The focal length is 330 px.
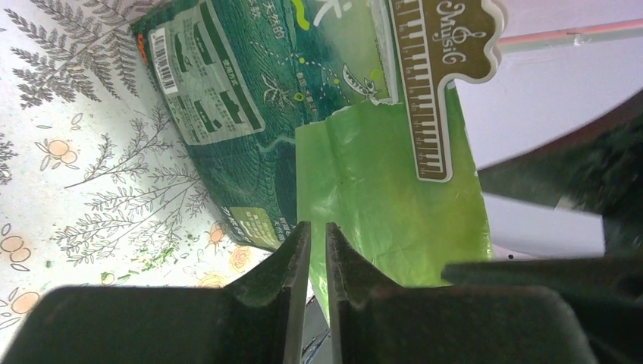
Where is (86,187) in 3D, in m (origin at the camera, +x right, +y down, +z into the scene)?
(-0.158, 0.001, 0.214)

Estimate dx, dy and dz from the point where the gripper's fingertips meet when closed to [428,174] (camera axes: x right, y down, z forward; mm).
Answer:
(59, -25, 28)

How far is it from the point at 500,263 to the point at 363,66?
0.117 metres

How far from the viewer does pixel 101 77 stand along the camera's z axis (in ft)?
0.720

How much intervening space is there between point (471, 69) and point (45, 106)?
241 millimetres

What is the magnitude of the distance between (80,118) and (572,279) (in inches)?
11.05

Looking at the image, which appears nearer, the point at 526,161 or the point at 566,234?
the point at 526,161

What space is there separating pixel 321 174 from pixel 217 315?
0.484 ft

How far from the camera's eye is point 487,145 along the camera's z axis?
65.6 cm

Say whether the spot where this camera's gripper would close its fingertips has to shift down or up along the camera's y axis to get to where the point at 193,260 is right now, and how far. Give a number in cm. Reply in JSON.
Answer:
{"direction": "down", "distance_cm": 4.5}

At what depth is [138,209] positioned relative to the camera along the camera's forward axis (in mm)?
241

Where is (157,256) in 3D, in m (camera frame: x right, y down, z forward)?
(-0.130, 0.056, 0.253)

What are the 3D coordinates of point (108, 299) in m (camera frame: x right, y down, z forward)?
(-0.022, 0.011, 0.032)

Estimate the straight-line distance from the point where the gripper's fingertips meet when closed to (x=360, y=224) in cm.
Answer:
4.6

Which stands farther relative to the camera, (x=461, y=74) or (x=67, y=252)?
(x=67, y=252)

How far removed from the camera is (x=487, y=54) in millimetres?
135

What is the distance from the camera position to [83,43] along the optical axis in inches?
8.30

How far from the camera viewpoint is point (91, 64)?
0.215 meters

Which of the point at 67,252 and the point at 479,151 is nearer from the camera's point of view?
the point at 67,252

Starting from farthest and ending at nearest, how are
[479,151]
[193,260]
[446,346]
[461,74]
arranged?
[479,151] > [193,260] > [461,74] > [446,346]

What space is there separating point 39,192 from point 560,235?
809mm

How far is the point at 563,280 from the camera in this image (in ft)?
0.412

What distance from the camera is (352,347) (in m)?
0.054

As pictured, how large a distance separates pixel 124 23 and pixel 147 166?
0.102 meters

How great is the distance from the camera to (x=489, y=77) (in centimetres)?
14.0

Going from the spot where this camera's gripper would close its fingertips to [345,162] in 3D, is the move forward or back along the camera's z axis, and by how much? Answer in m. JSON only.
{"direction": "forward", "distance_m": 0.031}

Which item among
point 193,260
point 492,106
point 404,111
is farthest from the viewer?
point 492,106
